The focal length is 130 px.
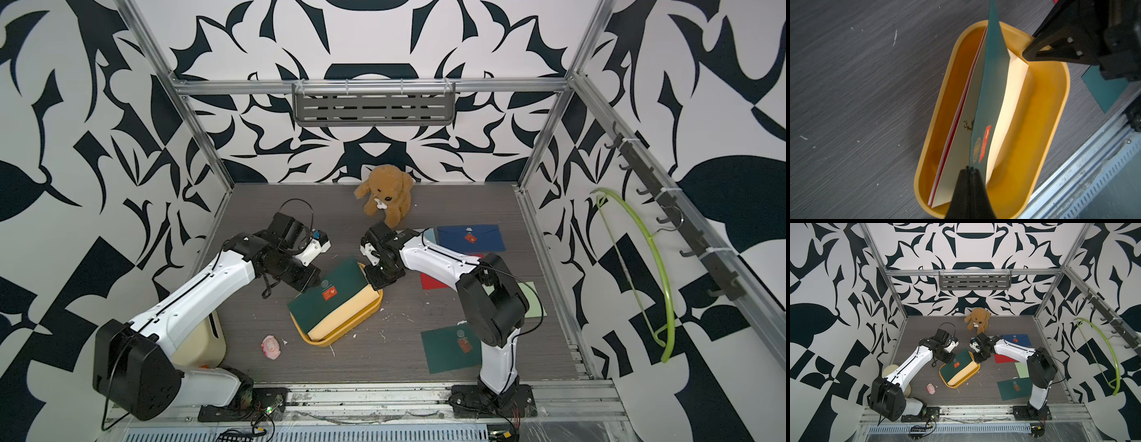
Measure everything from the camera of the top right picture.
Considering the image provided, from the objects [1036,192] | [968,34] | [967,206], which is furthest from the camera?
[1036,192]

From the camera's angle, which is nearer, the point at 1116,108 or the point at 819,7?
the point at 819,7

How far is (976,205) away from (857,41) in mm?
243

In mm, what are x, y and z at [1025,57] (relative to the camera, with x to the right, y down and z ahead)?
(80, -65, 167)

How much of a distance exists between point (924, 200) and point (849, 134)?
0.489 feet

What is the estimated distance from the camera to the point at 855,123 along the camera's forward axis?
0.633 feet

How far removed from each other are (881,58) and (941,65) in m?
0.088

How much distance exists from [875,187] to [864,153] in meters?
0.055

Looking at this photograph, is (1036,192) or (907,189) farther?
(1036,192)

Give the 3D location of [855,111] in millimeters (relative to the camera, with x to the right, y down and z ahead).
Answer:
(-165, 3, 191)

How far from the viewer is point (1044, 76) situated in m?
0.198

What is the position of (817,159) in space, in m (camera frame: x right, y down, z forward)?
(-0.216, 0.068, 0.189)

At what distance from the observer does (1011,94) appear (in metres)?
0.203

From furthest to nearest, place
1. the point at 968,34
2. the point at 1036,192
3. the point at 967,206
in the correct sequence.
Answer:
the point at 1036,192, the point at 968,34, the point at 967,206

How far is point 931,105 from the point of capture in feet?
0.693

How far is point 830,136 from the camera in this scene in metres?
0.189

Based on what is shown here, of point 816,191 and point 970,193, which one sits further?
point 816,191

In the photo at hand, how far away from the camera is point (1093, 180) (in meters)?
0.297

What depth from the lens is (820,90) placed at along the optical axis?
0.180 meters

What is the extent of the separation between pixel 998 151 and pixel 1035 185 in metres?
0.133

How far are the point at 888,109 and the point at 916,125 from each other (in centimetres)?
4.8

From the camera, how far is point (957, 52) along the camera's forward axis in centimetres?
13.9

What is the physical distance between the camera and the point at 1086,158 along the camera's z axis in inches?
11.35
